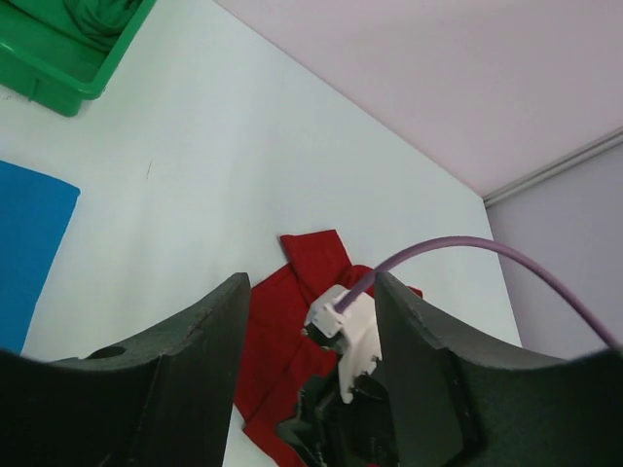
* **red shirt position in the image:** [311, 254]
* **lens-to-pixel [183, 415] distance (mm):** 78
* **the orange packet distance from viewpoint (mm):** orange packet not found
* **pixel [67, 183]/pixel [141, 447] farther from lens:** pixel [67, 183]
